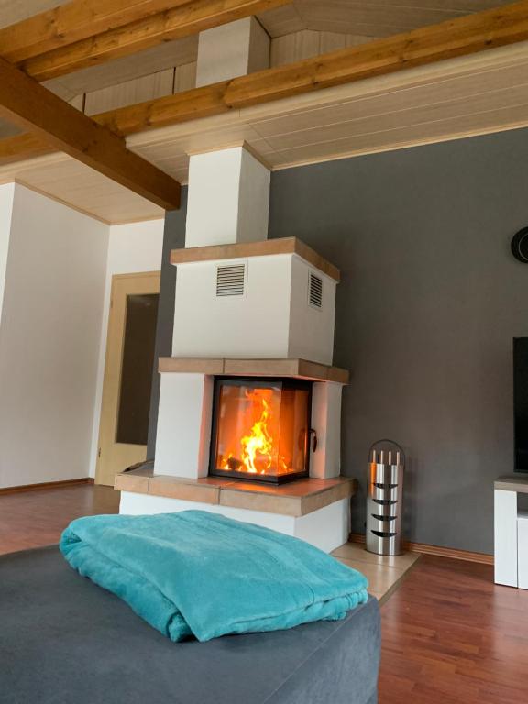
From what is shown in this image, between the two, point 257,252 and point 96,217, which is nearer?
point 257,252

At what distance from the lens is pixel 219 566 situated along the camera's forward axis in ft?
3.39

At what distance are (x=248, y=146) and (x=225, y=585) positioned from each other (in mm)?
3435

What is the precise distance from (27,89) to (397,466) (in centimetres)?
312

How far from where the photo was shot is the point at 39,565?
1257 millimetres

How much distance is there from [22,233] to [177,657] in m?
4.82

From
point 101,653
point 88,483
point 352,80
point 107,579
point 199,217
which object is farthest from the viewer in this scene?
point 88,483

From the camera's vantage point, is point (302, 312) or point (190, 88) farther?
point (190, 88)

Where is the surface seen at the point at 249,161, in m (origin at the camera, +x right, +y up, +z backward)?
(-0.10, 1.36, -3.90)

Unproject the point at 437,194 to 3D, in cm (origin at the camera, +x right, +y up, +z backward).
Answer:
(115, 104, -360)

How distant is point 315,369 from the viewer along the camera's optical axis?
3.25 metres

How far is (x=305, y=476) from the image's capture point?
11.5 ft

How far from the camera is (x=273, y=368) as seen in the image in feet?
10.3

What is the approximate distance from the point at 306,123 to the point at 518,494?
2.63 m

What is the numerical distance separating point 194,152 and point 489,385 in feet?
8.51

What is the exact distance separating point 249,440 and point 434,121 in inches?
90.9

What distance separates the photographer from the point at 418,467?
11.3ft

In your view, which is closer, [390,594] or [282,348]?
[390,594]

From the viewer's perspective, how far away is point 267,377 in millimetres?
3340

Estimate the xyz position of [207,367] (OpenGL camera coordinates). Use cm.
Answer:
(-35, -9, -336)

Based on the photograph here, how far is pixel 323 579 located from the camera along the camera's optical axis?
1.11m

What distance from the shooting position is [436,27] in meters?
2.78

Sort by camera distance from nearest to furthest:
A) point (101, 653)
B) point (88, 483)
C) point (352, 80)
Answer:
1. point (101, 653)
2. point (352, 80)
3. point (88, 483)
